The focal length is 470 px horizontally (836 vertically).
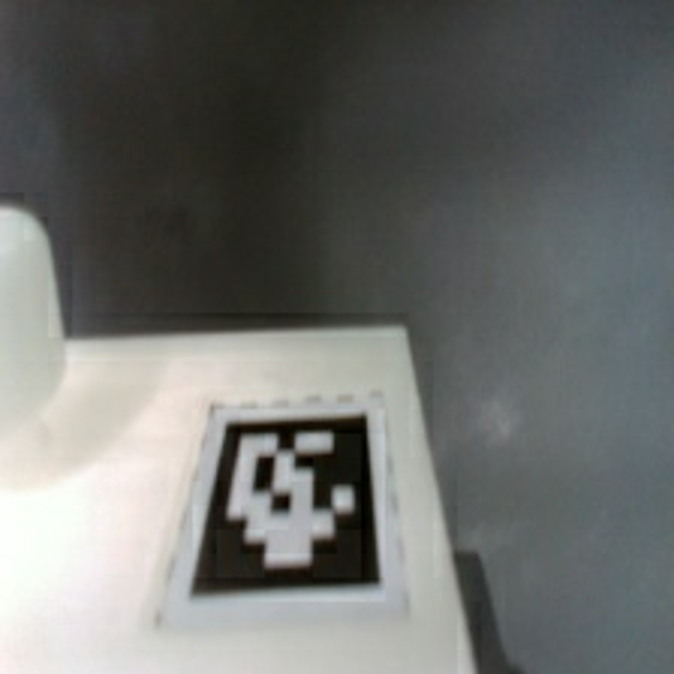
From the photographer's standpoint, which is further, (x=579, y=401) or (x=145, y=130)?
(x=579, y=401)

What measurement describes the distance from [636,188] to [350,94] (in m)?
0.08

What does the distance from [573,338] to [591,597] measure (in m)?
0.06

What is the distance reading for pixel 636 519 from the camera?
0.16 meters

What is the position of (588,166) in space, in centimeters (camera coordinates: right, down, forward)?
(6.9, -2.6, 13.3)

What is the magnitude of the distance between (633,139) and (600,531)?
3.01 inches

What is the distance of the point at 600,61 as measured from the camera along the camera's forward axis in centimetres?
12.6

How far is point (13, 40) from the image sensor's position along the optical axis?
12.3cm

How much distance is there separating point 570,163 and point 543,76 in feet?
0.05

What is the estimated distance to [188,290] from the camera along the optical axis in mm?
142

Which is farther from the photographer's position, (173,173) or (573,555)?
(573,555)

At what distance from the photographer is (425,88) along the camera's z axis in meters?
0.13

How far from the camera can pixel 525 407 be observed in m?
0.15

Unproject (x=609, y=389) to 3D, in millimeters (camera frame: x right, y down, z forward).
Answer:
(84, 10, 151)

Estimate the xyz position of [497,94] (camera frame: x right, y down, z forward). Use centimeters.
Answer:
(4.2, -3.6, 12.8)

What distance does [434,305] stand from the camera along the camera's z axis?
143 millimetres

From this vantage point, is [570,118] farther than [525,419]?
No

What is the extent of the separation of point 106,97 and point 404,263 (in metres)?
0.09

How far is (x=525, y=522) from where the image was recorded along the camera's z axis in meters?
0.16

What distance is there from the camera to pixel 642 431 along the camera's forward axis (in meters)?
0.15
